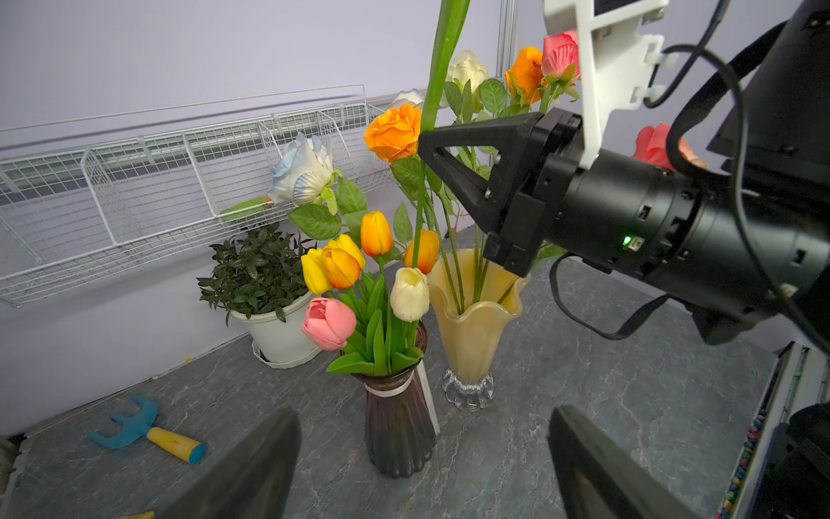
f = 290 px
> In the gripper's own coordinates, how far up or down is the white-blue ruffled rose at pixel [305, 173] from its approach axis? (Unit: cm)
Up by 2.3 centimetres
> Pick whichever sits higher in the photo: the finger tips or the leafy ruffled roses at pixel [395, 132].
The leafy ruffled roses at pixel [395, 132]
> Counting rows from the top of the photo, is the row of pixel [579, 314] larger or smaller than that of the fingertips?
Smaller
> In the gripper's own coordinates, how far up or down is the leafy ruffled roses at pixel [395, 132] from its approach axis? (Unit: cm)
Up by 5.3 centimetres
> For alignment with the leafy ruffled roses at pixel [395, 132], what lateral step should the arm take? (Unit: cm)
Left by 2.7 centimetres
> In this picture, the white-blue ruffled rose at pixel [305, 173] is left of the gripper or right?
Left
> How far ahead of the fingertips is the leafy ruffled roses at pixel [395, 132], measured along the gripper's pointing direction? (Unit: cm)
30.8 centimetres
